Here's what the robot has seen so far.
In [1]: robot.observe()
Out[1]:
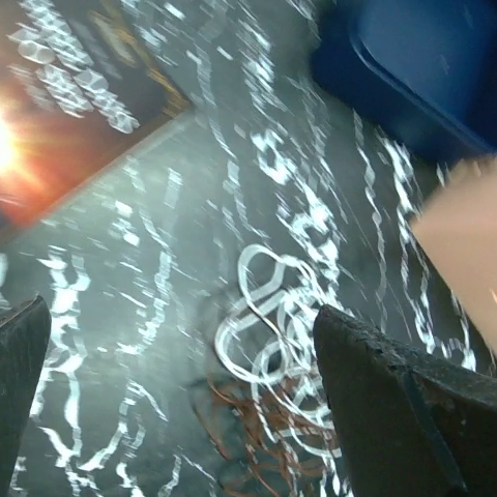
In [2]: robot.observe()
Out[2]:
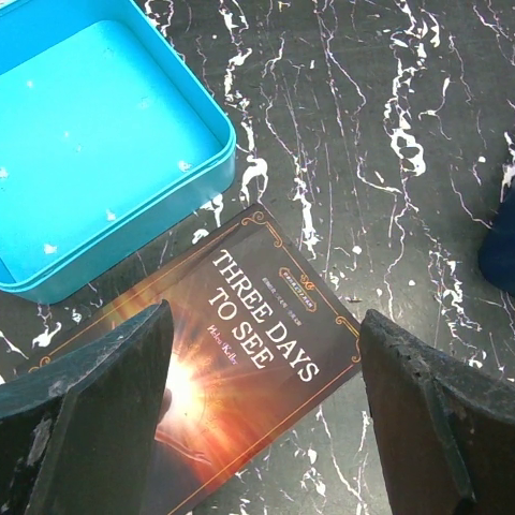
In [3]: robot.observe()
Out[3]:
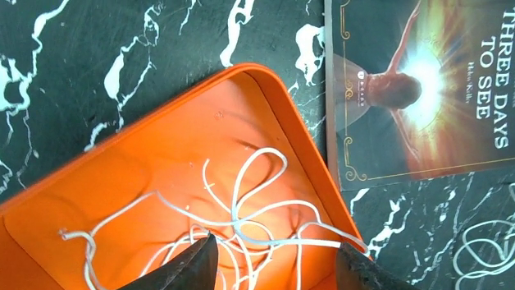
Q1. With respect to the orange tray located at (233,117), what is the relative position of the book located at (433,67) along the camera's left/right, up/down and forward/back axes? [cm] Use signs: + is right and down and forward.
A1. (15.0, -4.6, 3.0)

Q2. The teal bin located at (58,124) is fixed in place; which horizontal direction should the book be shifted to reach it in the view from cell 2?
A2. left

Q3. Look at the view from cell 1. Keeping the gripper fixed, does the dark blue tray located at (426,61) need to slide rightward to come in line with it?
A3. no

